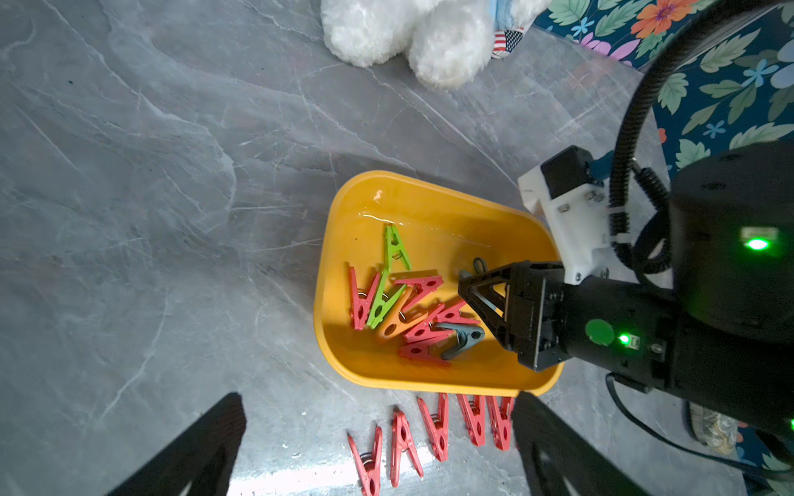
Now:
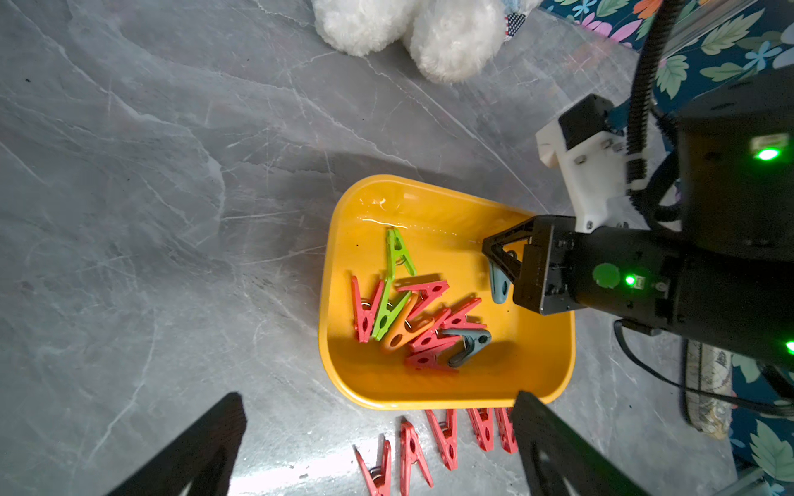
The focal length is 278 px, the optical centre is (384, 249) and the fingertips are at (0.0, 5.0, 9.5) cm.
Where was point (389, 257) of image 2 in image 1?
[386, 252]
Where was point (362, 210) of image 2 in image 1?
[360, 205]
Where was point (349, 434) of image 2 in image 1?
[342, 418]
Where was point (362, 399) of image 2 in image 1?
[352, 374]
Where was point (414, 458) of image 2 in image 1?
[404, 446]
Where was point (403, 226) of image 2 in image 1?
[400, 223]
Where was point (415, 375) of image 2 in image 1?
[408, 364]
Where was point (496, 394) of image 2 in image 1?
[485, 383]
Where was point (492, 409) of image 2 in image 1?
[483, 400]
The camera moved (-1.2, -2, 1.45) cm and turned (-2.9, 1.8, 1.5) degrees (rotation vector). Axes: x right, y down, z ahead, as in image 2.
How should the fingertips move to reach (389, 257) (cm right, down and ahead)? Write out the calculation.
Match in image 1: (386, 252)
Lens distortion: small
Without the rotation = (386, 252) rotated by (2.9, -1.8, -1.5) degrees = (377, 238)
Disparity in y = 238 - 257 = -19 px
Pixels from centre = 238 - 249 = -11 px
Depth = (focal length * move down - pixels from centre * move ahead) / disparity = (278 * (-2) - (-11) * 1.45) / (-19) = (-556 - (-15.95)) / (-19) = -540.05 / (-19) = 28.4 cm
Right of the camera = (x - centre x) * depth / focal length = (389 - 384) * 28.4 / 278 = 0.5 cm
Down from the camera = (y - centre y) * depth / focal length = (257 - 249) * 28.4 / 278 = 0.8 cm
From the fingertips = (right, down, depth) - fingertips = (0.5, 0.8, 28.4) - (0.0, 5.0, 9.5) = (0.5, -4.2, 18.9) cm
Between the fingers? no
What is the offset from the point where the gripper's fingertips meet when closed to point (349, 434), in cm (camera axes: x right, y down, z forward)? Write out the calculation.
Match in image 1: (342, 418)
Lens distortion: small
Without the rotation = (342, 418) rotated by (2.9, -1.8, -1.5) degrees = (339, 401)
Disparity in y = 401 - 434 = -33 px
Pixels from centre = 401 - 249 = 152 px
Depth = (focal length * move down - pixels from centre * move ahead) / disparity = (278 * (-2) - 152 * 1.45) / (-33) = (-556 - 220.4) / (-33) = -776.4 / (-33) = 23.5 cm
Right of the camera ≈ -2.9 cm
Down from the camera ≈ 14.7 cm
From the fingertips = (right, down, depth) - fingertips = (-2.9, 14.7, 23.5) - (0.0, 5.0, 9.5) = (-2.9, 9.7, 14.0) cm
Between the fingers? no
